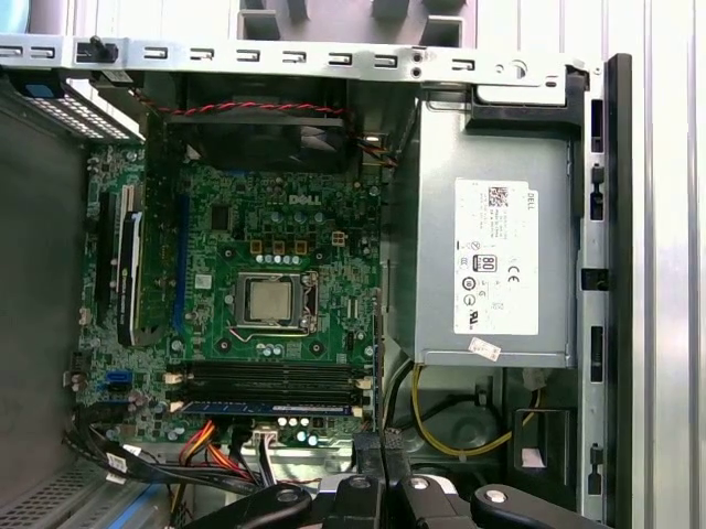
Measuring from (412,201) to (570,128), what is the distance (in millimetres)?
87

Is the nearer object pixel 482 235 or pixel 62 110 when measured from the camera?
pixel 482 235

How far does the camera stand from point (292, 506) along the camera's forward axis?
0.319ft

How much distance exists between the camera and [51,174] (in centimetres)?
32.3

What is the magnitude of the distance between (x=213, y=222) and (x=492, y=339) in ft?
0.80

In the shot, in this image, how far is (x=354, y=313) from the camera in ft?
1.18

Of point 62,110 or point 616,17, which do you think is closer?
point 62,110

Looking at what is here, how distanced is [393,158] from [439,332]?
147mm

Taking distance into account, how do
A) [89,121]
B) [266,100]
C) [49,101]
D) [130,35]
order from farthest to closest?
[130,35]
[89,121]
[49,101]
[266,100]

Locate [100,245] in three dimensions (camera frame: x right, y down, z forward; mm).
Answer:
(-203, -19, 353)

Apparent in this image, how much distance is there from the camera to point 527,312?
0.22 metres

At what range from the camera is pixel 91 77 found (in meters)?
0.22

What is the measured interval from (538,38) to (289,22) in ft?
0.72

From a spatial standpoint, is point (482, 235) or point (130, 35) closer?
point (482, 235)

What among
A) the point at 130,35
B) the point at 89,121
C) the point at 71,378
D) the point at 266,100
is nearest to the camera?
the point at 266,100

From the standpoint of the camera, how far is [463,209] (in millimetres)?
221

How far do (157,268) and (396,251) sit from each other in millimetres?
171

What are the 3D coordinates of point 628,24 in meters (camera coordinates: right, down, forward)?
(0.245, -0.216, 0.382)

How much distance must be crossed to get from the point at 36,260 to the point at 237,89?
20.8cm

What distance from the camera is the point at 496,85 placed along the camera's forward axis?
0.21 m

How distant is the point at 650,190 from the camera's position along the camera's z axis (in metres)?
0.38

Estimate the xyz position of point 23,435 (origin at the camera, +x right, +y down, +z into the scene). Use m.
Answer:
(-0.227, 0.116, 0.300)

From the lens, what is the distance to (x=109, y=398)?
1.139 feet
